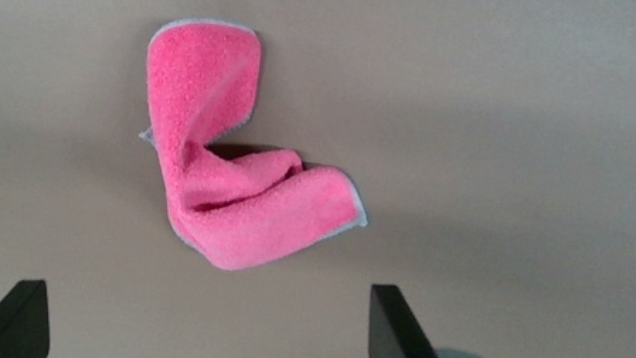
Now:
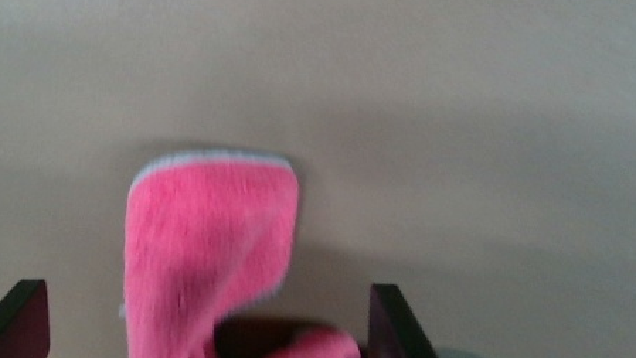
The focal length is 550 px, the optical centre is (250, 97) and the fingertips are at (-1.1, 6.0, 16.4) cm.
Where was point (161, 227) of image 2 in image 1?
[172, 60]
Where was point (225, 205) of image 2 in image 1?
[213, 47]
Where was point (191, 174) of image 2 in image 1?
[191, 30]
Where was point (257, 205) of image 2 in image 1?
[233, 50]
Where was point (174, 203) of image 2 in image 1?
[180, 46]
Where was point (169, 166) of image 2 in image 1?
[176, 25]
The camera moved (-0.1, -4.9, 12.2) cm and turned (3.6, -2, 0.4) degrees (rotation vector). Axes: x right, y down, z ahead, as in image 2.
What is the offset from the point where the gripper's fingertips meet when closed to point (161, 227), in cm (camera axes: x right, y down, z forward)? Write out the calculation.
Same point in image 1: (172, 60)
Lens distortion: small
Corrected for the turn = (172, 60) rotated by (-3.6, 2, -0.4) degrees = (192, 95)
Shift in y = 95 − 227 = -132 px
Pixels from centre = 95 − 97 = -2 px
Depth = (focal length × move down − pixels from centre × move ahead) ÷ shift = (550 × (-4.9) − (-2) × 12.2) ÷ (-132) = (-2695 − (-24.4)) ÷ (-132) = -2670.6 ÷ (-132) = 20.2 cm
Right of the camera = (x − centre x) × depth ÷ focal length = (161 − 250) × 20.2 ÷ 550 = -3.3 cm
Down from the camera = (y − centre y) × depth ÷ focal length = (227 − 97) × 20.2 ÷ 550 = 4.8 cm
Offset = (right, down, depth) − fingertips = (-3.3, 4.8, 20.2) − (-1.1, 6.0, 16.4) = (-2.2, -1.2, 3.8) cm
Between the fingers? no
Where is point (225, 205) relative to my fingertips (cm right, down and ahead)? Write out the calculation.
Same point in image 1: (213, 47)
Lens distortion: small
Corrected for the turn = (213, 47) rotated by (-3.6, 2, -0.4) degrees = (232, 82)
Shift in y = 82 − 205 = -123 px
Pixels from centre = 82 − 97 = -15 px
Depth = (focal length × move down − pixels from centre × move ahead) ÷ shift = (550 × (-4.9) − (-15) × 12.2) ÷ (-123) = (-2695 − (-183)) ÷ (-123) = -2512 ÷ (-123) = 20.4 cm
Right of the camera = (x − centre x) × depth ÷ focal length = (225 − 250) × 20.4 ÷ 550 = -0.9 cm
Down from the camera = (y − centre y) × depth ÷ focal length = (205 − 97) × 20.4 ÷ 550 = 4.0 cm
Offset = (right, down, depth) − fingertips = (-0.9, 4.0, 20.4) − (-1.1, 6.0, 16.4) = (0.2, -2.0, 4.0) cm
Between the fingers? no
